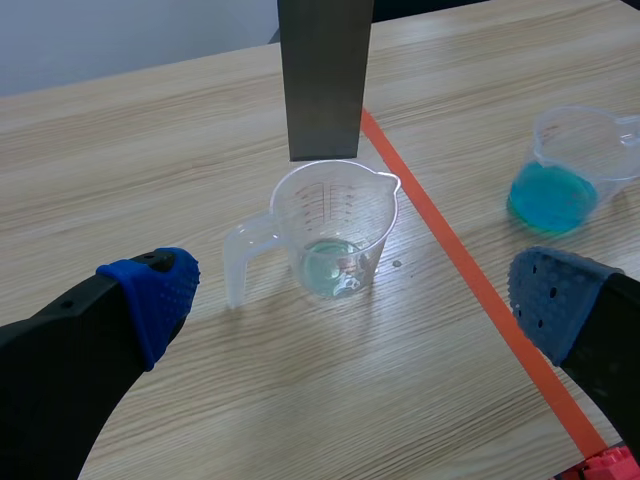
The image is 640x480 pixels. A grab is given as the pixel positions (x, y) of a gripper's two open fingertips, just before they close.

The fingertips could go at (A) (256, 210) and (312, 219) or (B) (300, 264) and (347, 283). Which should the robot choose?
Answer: A

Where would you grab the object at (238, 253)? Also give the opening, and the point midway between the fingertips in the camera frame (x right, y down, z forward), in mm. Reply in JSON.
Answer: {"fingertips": [[323, 252], [323, 297]], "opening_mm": 39, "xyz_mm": [0, 20, 300]}

